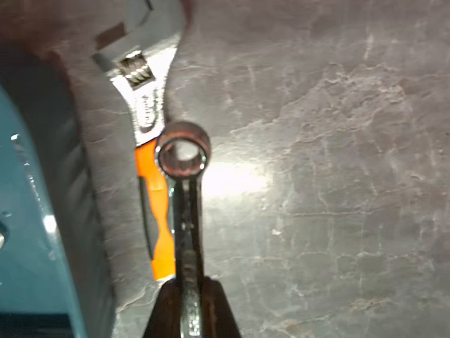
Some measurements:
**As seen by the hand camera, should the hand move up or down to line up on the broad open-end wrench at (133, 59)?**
up

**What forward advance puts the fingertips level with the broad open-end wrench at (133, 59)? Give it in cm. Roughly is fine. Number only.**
10

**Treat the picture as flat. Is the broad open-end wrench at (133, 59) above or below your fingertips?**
above

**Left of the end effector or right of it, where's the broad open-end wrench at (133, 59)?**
left

